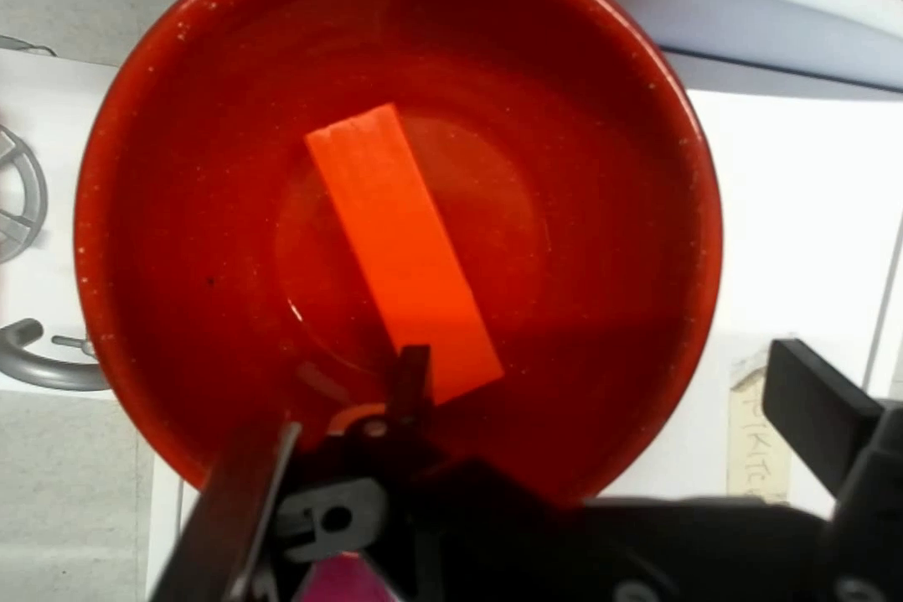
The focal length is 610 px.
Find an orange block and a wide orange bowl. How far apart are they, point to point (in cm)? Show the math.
Orange block: at (359, 150), depth ≈ 18.1 cm
Wide orange bowl: at (530, 85), depth ≈ 17.5 cm
Difference in the image plane ≈ 5.3 cm
Depth difference = 18.1 − 17.5 = 0.6 cm
Straight-line distance = √(difference in the image plane² + depth difference²) = √(5.3² + 0.6²) = 5.3 cm
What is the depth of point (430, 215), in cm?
18.5
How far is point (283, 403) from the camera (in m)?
0.18
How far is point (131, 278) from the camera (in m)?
0.16
